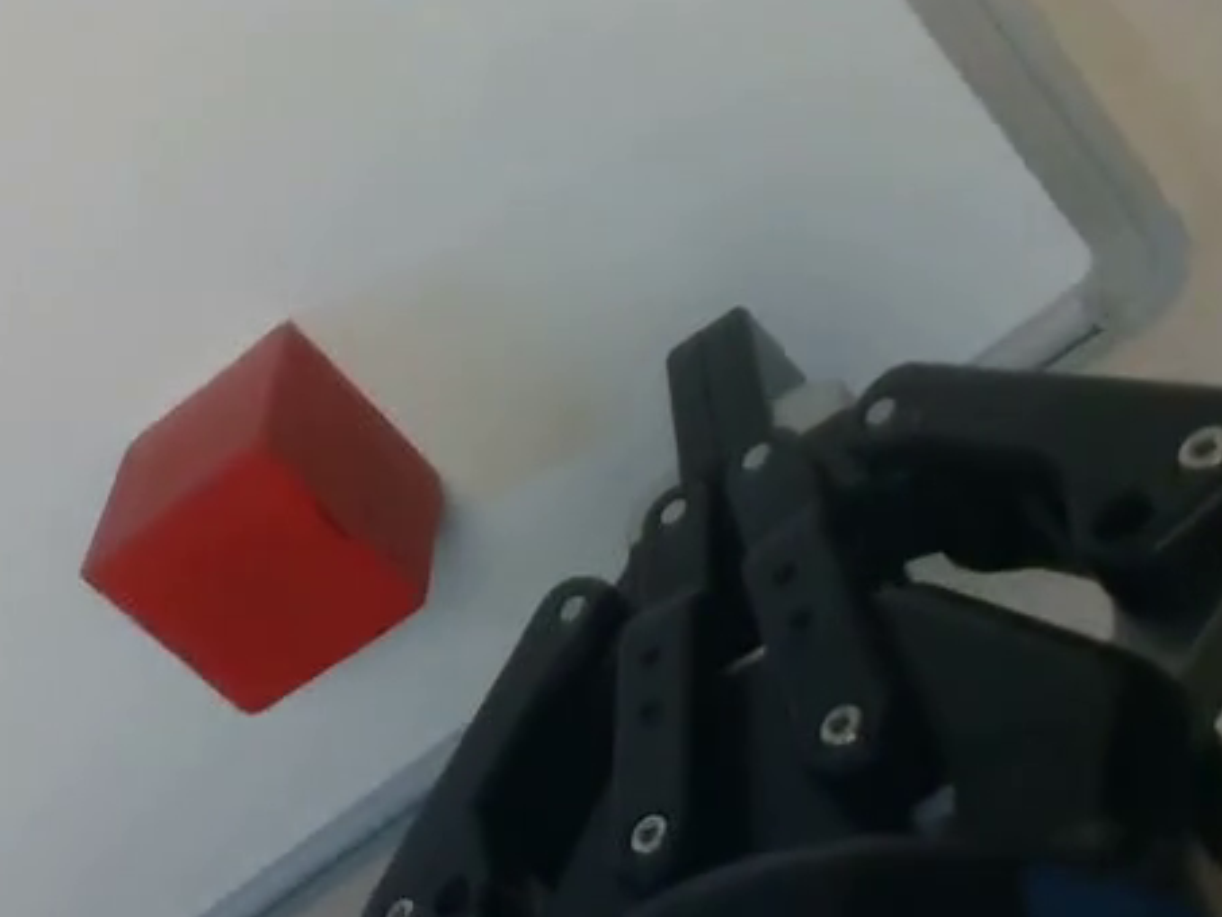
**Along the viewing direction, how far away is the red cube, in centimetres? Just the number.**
31

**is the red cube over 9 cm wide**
No.

